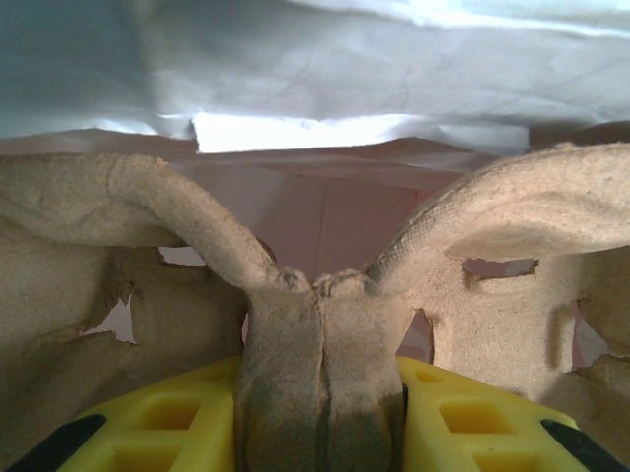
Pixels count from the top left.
Depth of point (235, 434) from the viewer, in m? No need to be exact. Digits only.
Answer: 0.07
How far off is the brown pulp cup carrier located at (320, 324) from point (279, 368), in m? No need to be exact. Digits only.
Answer: 0.01
Work out how far point (279, 368) is from the camera's viewpoint. (in m) No need to be exact. Digits only.
Answer: 0.07
depth of the brown pulp cup carrier located at (320, 324)
(in m) No need to be exact. Digits only.
Answer: 0.07
Give me the depth of point (344, 420). (in m) No need to be exact. Digits only.
Answer: 0.06
